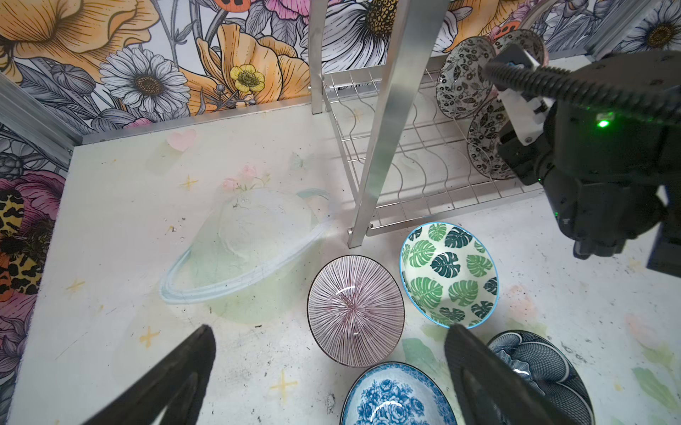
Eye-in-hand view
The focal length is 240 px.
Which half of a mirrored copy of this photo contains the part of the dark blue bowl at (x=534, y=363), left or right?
Left

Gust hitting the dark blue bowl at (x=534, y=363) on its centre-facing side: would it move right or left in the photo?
Right

